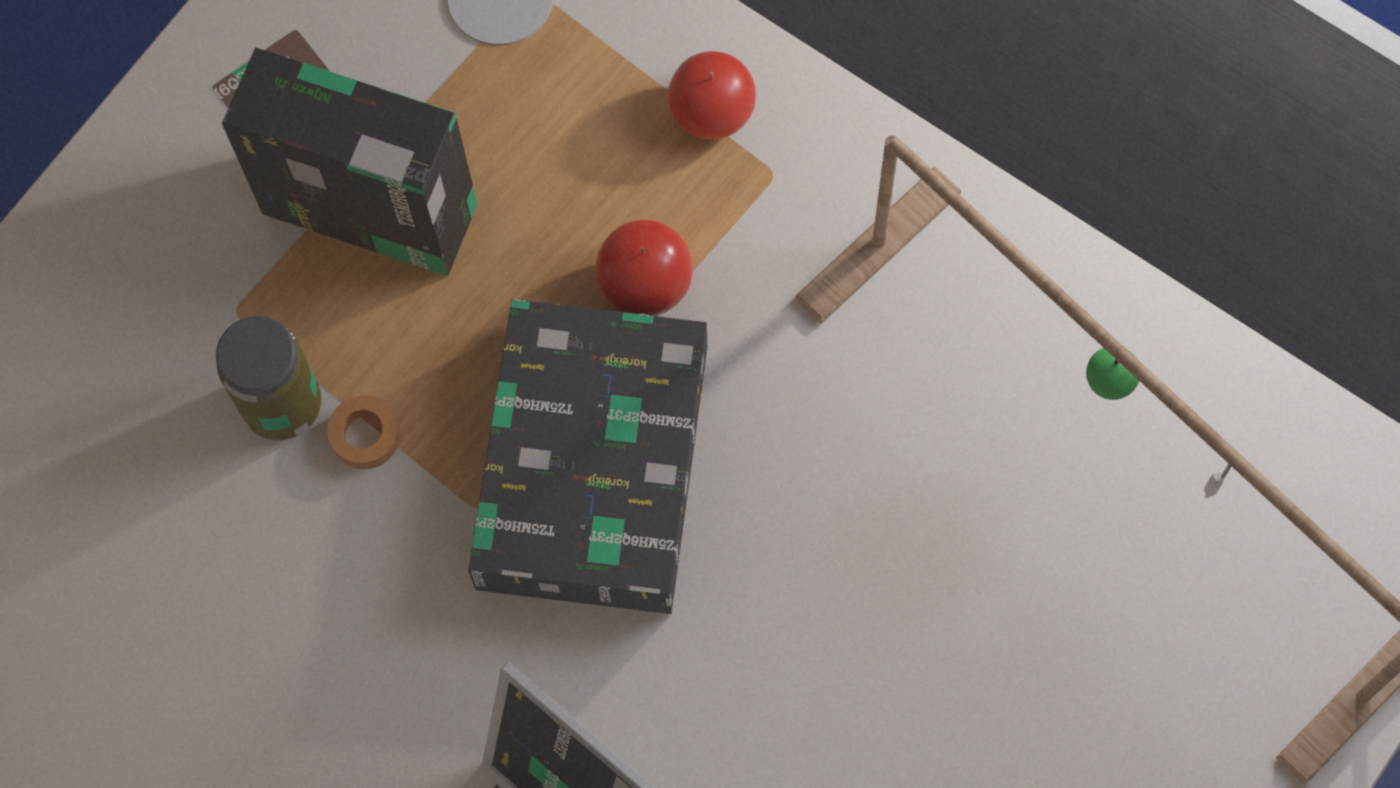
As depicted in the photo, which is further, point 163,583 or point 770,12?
point 770,12

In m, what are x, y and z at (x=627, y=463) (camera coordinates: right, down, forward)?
(-0.056, 0.053, 2.102)

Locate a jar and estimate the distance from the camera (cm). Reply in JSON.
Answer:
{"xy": [268, 378], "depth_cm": 206.0}

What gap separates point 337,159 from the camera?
2047 millimetres

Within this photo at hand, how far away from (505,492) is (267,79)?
36.1 centimetres

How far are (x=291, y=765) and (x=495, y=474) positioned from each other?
0.272 m

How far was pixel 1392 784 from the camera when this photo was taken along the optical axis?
8.908 feet

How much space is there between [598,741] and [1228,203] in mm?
884

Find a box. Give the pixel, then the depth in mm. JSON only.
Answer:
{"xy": [352, 160], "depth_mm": 2047}

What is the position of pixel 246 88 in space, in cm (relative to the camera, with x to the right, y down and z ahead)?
(-34.2, -23.0, 206.6)

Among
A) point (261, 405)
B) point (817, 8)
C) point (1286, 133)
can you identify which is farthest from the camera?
point (817, 8)

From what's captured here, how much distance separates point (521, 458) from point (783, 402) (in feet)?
0.727

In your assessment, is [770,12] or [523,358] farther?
[770,12]

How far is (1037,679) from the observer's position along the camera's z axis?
6.922ft

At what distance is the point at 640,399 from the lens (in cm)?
211.8

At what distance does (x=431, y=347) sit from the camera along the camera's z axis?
2.199 meters

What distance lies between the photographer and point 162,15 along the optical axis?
9.813ft

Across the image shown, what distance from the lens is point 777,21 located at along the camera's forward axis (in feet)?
9.072

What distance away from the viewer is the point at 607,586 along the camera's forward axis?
6.801ft
